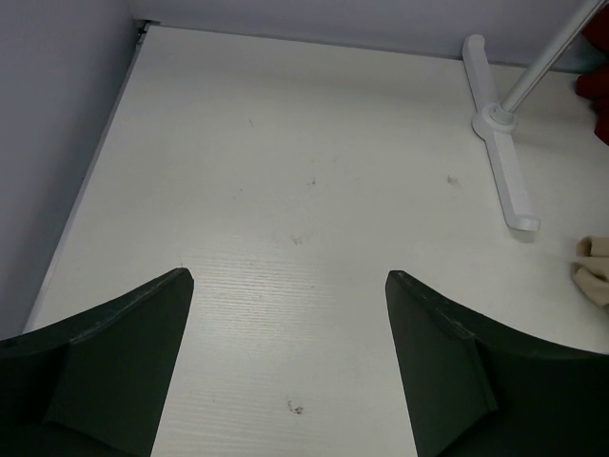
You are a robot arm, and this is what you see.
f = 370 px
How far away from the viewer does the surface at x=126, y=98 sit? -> 53.9 cm
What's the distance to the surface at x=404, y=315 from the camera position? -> 12.3 cm
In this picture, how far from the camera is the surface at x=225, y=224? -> 45.8 cm
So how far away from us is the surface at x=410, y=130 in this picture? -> 55.0 cm
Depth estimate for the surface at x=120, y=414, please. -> 9.2 cm
